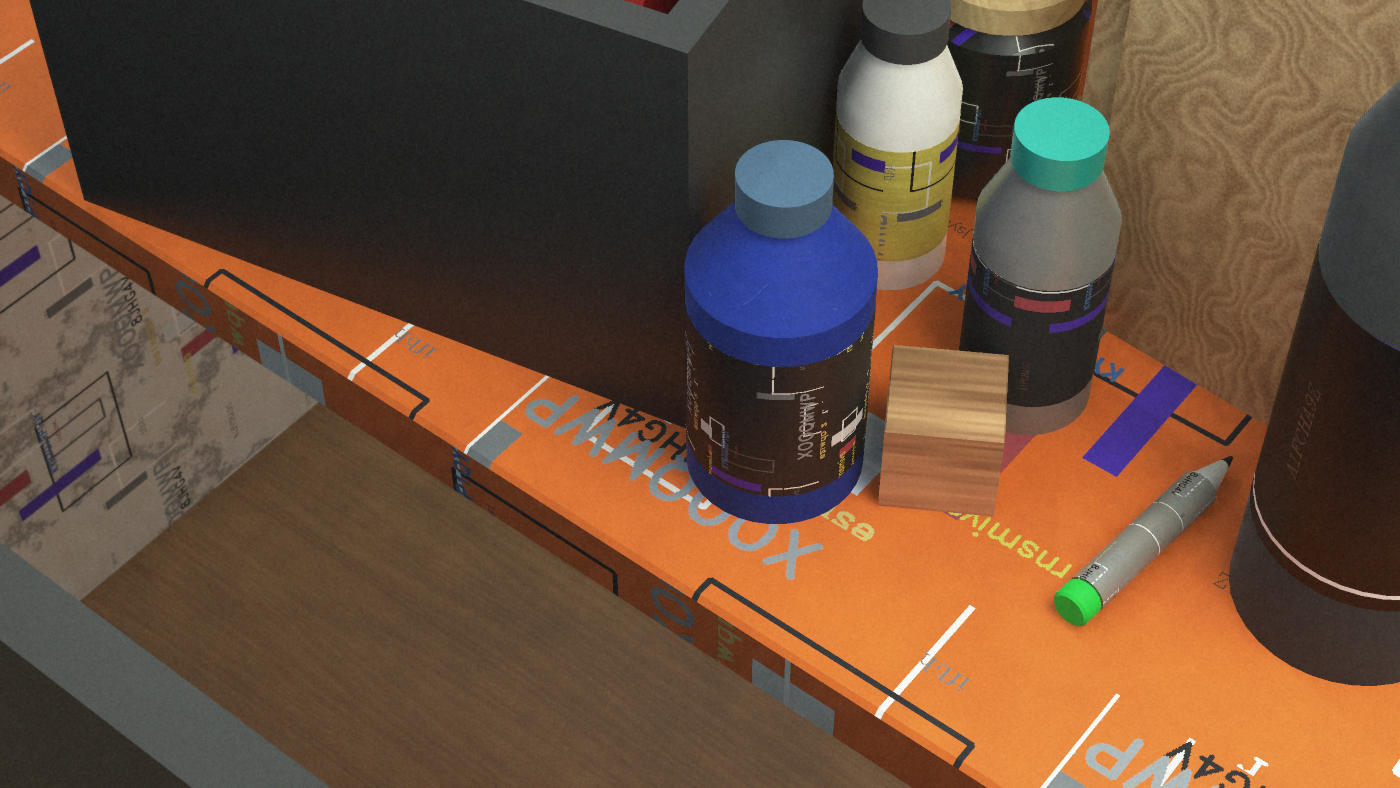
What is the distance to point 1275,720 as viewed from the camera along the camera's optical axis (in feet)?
2.395

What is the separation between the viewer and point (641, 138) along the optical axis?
28.28 inches

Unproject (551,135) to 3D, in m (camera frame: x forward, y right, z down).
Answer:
(0.737, -0.047, -0.082)

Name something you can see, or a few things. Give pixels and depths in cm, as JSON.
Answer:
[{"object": "bottle", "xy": [778, 342], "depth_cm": 71.5}]

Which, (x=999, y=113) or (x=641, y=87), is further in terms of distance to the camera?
(x=999, y=113)

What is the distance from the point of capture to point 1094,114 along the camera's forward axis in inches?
29.07

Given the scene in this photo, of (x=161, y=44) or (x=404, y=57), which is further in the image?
(x=161, y=44)

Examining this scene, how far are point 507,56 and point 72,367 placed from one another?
1028 mm

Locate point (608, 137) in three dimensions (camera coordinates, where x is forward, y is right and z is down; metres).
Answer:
(0.725, -0.029, -0.080)

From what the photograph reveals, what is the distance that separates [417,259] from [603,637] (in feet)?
3.272

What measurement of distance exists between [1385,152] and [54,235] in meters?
1.158

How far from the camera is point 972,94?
2.765 feet

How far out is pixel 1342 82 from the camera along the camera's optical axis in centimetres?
69.9

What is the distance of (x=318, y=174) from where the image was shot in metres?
0.808

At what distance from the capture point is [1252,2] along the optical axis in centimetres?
70.6

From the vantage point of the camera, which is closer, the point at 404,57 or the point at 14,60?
the point at 404,57

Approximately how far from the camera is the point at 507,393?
0.822 metres

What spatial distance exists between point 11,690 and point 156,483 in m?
1.254
